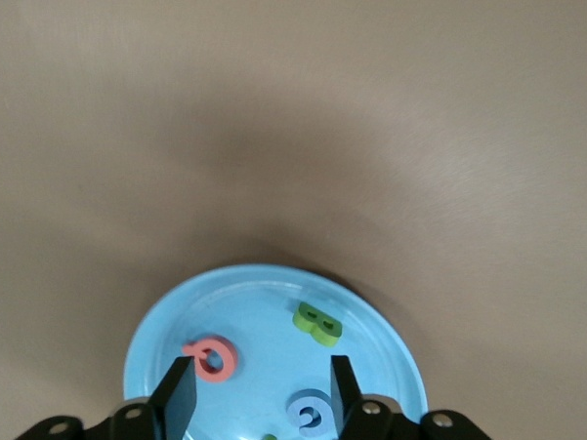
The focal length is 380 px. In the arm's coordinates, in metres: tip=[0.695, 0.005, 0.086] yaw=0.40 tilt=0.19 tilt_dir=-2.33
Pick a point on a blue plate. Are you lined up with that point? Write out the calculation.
Blue plate: at (246, 304)
Going straight down, the gripper lands at: (289, 306)
Offset right in the image ≈ -0.028 m
Offset up in the image ≈ 0.000 m
Image right, in the arm's axes = (cos(yaw), sin(yaw)) = (cos(0.40), sin(0.40)) = (0.921, 0.389)
Image up, in the arm's axes = (-sin(yaw), cos(yaw)) = (-0.389, 0.921)
Move = offset right * image right + offset up * image up = -0.028 * (0.921, 0.389) + 0.000 * (-0.389, 0.921) = (-0.026, -0.011) m
Target = tip + move = (0.695, 0.005) + (-0.026, -0.011) = (0.669, -0.006) m
Distance to move = sqrt((-0.026)^2 + (-0.011)^2) = 0.028 m
Lined up (within 0.02 m)? 0.028 >= 0.02, so no
